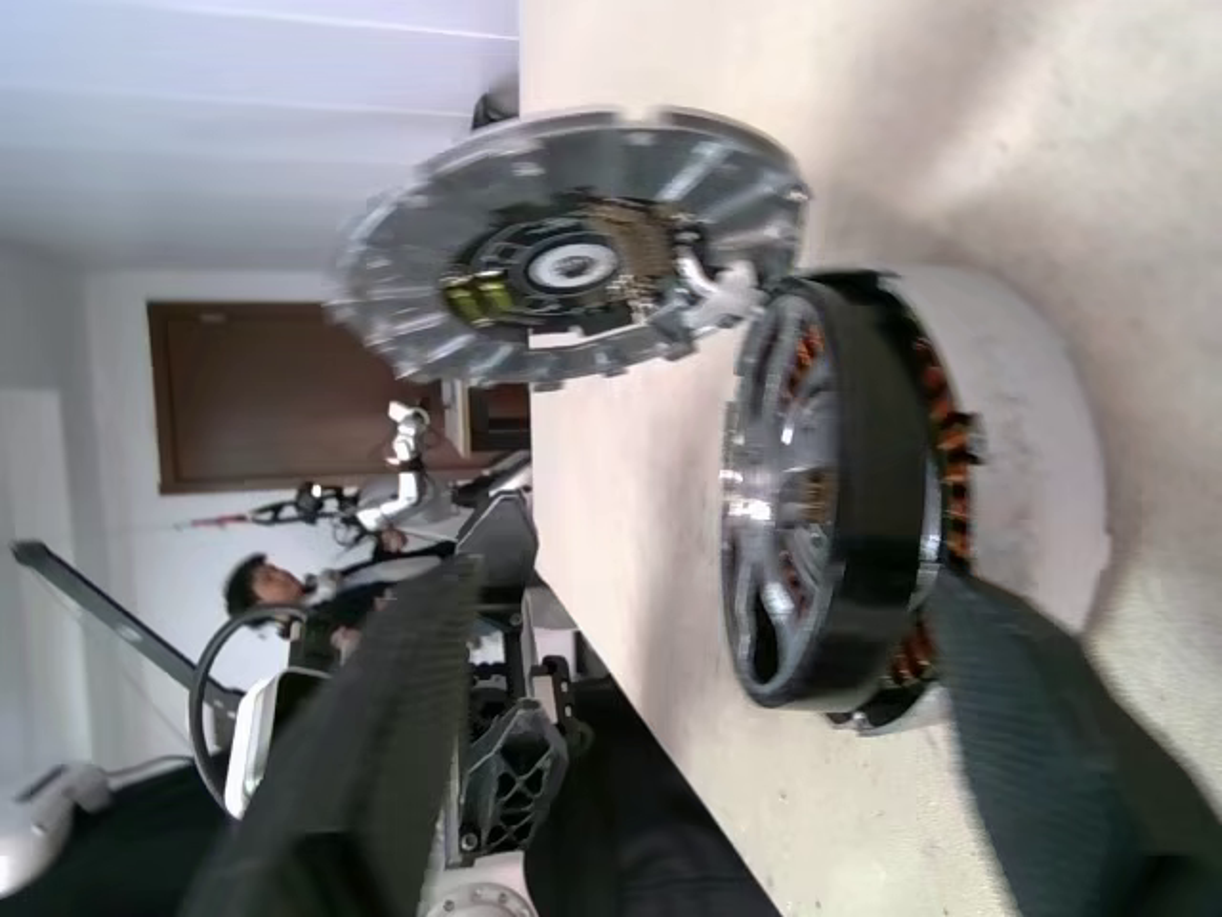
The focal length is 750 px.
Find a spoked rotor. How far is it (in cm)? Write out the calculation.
Pixel: (634, 237)
Edge pixels: (342, 275), (801, 222)
Size in pixels = sqrt((801 - 342)^2 + (275 - 222)^2) = 462 px
True size: about 8.9 cm
Depth = focal length * true size / size in pixels = 750 * 8.9 / 462 = 14.4 cm
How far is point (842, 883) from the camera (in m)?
0.19
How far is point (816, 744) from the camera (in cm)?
20.4
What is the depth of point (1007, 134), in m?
0.13
